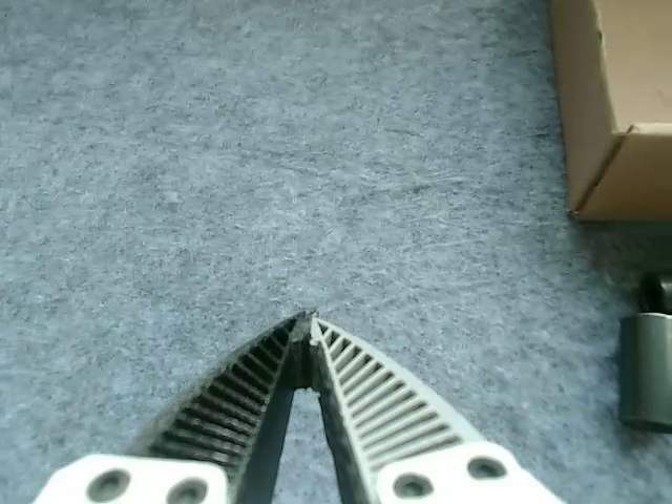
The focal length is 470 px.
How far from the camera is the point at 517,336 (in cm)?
17.0

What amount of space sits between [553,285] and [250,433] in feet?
0.431

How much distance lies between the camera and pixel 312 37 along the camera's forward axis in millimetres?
254

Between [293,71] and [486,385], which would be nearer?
[486,385]

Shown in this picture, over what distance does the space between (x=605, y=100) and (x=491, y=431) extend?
11.2cm

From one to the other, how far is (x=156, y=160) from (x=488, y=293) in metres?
0.171

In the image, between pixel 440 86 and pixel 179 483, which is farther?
pixel 440 86

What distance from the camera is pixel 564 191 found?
0.190 m

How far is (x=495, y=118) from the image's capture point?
0.211 meters

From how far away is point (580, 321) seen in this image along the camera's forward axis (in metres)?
0.168

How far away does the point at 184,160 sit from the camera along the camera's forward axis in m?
0.235

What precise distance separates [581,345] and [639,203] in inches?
2.14

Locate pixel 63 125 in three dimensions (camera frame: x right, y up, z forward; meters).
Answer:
(-0.150, 0.070, 0.262)

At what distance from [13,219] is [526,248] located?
244 millimetres

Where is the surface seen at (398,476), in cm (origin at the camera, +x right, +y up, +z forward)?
(1.0, -3.5, 7.4)

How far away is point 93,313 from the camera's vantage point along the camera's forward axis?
0.681 feet

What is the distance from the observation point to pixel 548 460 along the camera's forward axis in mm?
152

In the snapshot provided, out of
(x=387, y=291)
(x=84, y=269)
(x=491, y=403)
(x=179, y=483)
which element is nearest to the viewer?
(x=179, y=483)

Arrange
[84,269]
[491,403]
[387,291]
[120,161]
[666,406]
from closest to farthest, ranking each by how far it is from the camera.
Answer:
1. [666,406]
2. [491,403]
3. [387,291]
4. [84,269]
5. [120,161]

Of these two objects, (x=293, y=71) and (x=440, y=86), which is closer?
(x=440, y=86)

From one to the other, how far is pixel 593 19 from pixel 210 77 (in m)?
0.183

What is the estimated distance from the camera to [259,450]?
0.090 m

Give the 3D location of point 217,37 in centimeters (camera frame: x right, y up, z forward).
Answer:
(-6.7, 12.1, 26.9)
